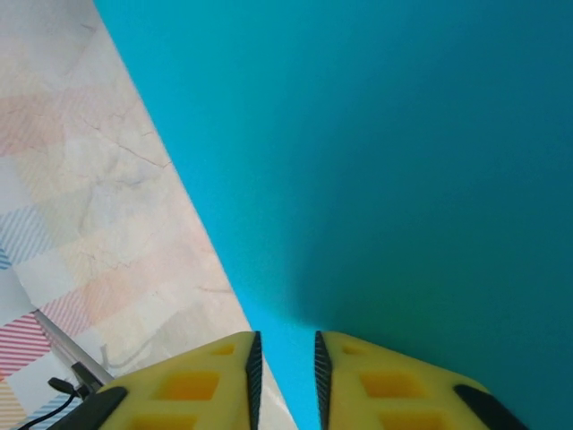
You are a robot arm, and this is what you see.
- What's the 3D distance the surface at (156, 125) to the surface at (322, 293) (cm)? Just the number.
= 7.5
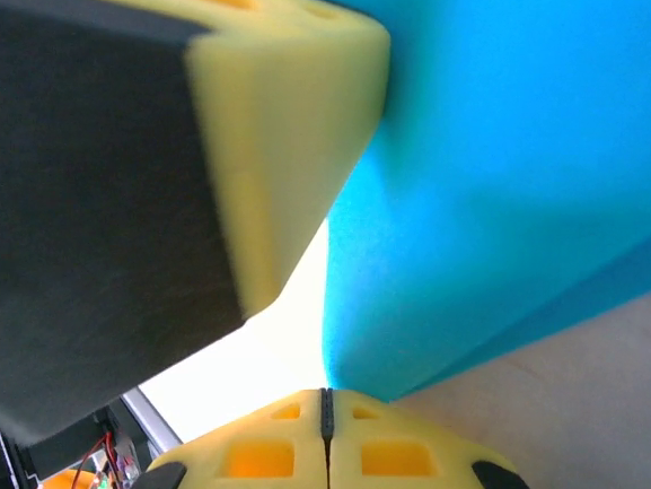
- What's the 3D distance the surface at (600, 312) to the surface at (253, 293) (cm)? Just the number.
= 4.2
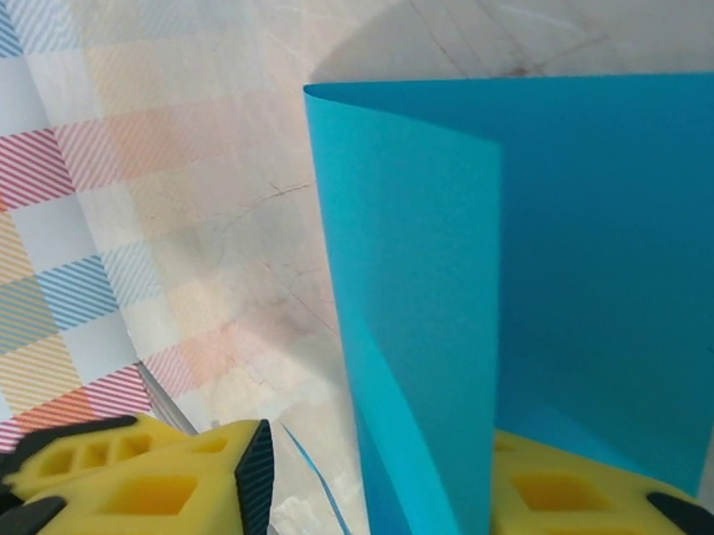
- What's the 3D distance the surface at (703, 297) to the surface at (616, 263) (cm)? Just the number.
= 1.2
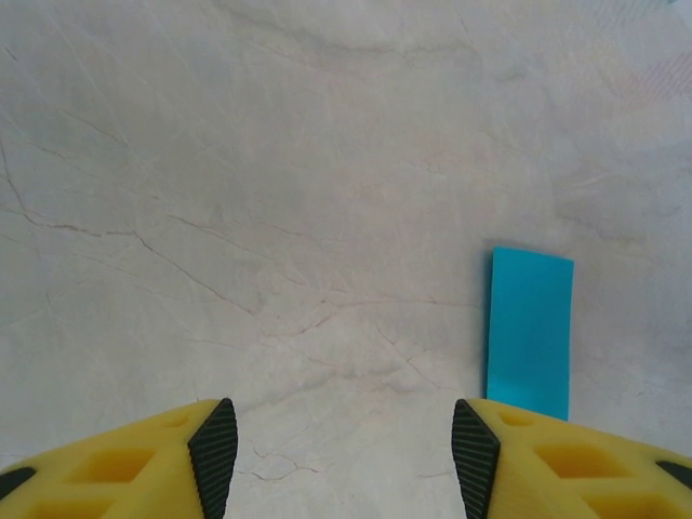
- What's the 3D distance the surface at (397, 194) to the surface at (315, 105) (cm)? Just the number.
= 6.8
